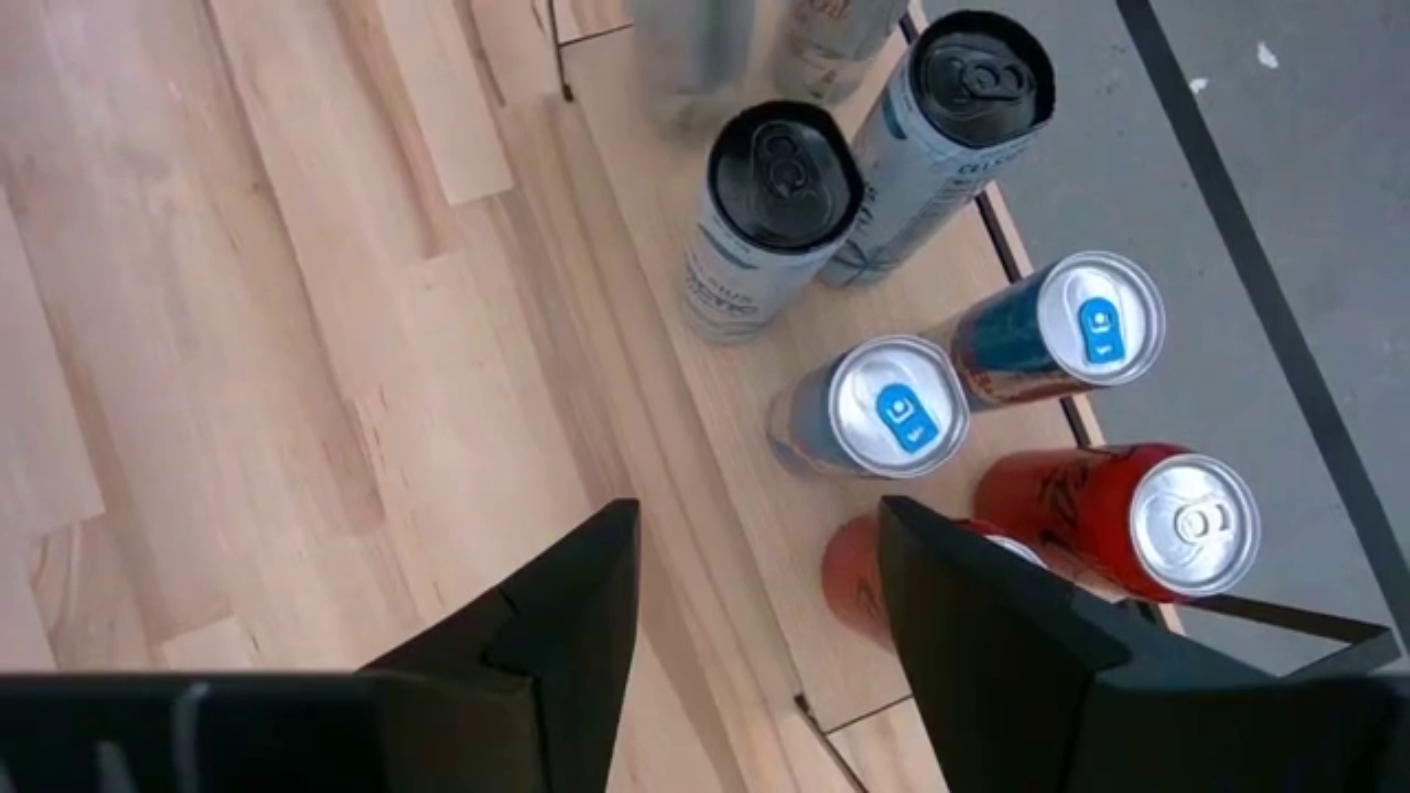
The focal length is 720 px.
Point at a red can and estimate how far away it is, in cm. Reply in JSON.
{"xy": [1133, 514], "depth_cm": 27.5}
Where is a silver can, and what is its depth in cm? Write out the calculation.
Pixel: (869, 419)
Opposite edges: (868, 342), (868, 476)
Size in the image = 476 - 342 = 134 px
Physical size ≈ 4.9 cm
Depth = focal length · physical size / size in the image = 720 · 4.9 / 134 = 26.3 cm
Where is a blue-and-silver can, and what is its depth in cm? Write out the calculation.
Pixel: (1060, 338)
Opposite edges: (1024, 280), (1079, 390)
Size in the image = √((1079 - 1024)² + (390 - 280)²) = 123 px
Physical size ≈ 4.9 cm
Depth = focal length · physical size / size in the image = 720 · 4.9 / 123 = 28.7 cm
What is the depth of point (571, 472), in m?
0.420
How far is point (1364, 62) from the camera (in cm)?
147.8
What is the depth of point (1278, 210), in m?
1.421
